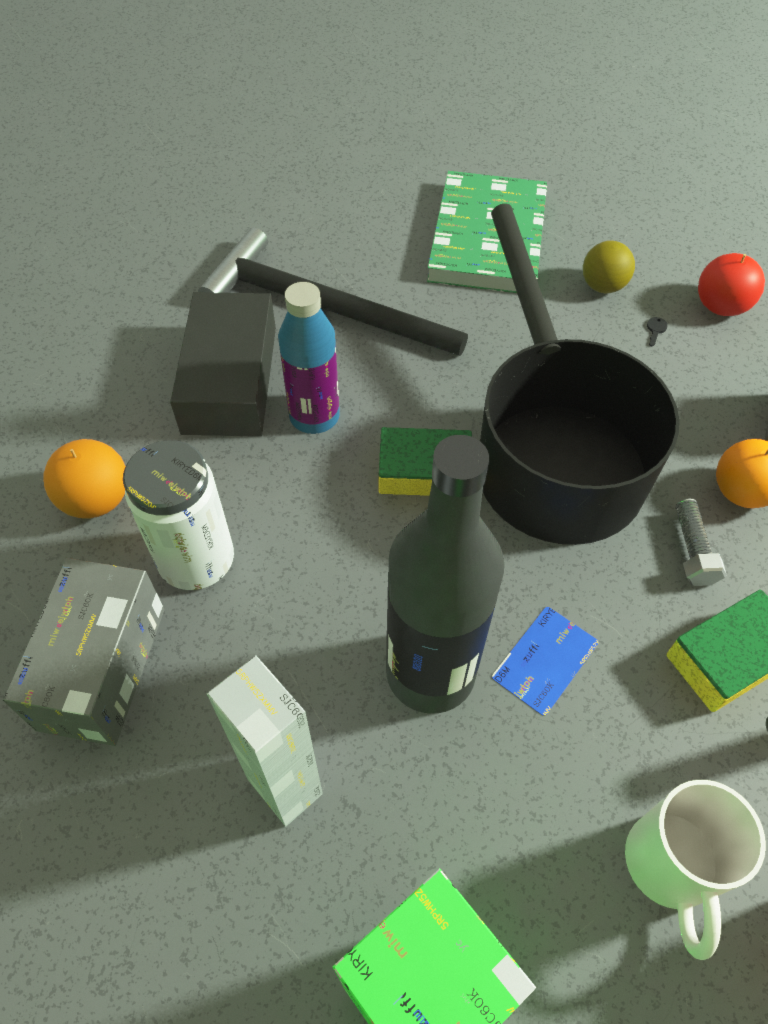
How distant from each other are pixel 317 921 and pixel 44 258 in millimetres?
783

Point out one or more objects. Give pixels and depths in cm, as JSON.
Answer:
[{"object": "card", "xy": [545, 660], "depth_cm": 70.8}, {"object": "pot", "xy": [570, 424], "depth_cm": 84.3}]

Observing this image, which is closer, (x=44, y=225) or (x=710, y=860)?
(x=710, y=860)

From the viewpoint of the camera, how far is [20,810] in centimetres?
63.9

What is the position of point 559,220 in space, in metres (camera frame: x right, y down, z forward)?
(0.214, -0.356, 1.020)

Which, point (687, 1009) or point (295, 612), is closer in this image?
point (687, 1009)

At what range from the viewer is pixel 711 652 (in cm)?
67.4

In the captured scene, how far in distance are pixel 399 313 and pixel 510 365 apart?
0.579 feet

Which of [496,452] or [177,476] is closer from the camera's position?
[177,476]

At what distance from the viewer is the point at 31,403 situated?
2.814ft

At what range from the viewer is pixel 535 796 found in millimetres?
648

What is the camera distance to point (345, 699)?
2.260 feet

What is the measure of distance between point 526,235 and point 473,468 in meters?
0.616

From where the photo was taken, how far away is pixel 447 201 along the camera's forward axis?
100.5 cm

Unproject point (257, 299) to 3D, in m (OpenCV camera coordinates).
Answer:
(-0.132, -0.221, 0.869)

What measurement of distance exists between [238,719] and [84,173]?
853mm

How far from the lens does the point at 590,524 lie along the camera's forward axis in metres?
0.741

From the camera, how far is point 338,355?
897 mm
